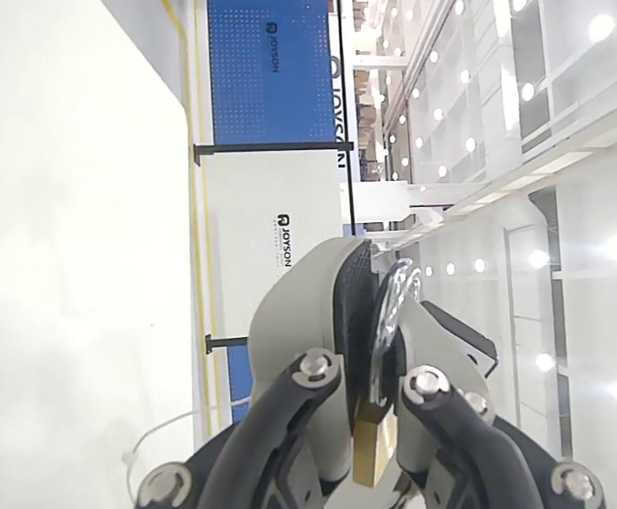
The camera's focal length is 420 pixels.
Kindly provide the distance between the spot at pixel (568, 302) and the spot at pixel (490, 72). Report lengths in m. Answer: 4.312 meters
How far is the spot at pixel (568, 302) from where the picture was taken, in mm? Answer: 6114 millimeters
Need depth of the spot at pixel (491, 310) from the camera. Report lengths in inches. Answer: 306.5 inches
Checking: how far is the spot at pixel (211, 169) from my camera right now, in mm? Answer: 3146 millimeters
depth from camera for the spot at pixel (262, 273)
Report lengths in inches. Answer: 123.6 inches
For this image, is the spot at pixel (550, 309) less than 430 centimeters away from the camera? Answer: No
